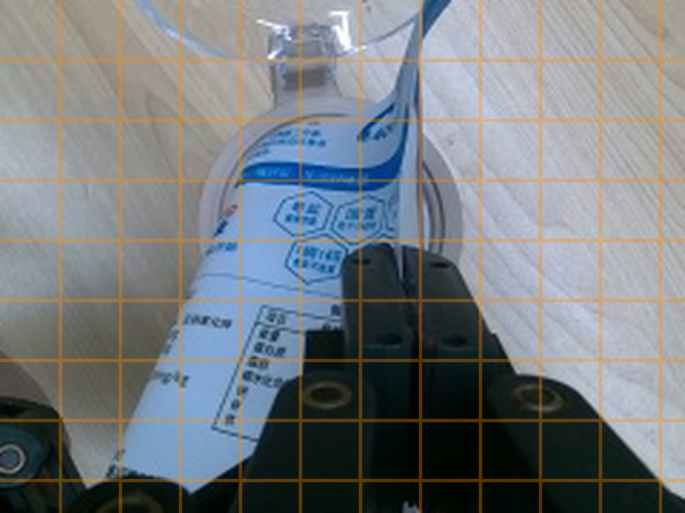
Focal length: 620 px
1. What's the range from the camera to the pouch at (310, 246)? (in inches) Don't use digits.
six inches
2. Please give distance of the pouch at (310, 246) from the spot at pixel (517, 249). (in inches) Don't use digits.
six inches
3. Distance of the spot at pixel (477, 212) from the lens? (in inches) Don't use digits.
eleven inches
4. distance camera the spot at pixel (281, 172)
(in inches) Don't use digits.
six inches
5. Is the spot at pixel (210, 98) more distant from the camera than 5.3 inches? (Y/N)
Y
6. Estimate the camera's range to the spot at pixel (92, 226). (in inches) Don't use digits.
eleven inches
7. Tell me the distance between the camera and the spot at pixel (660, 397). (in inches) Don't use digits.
eleven inches
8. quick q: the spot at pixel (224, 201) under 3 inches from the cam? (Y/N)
N
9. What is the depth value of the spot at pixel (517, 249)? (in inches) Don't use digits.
eleven inches
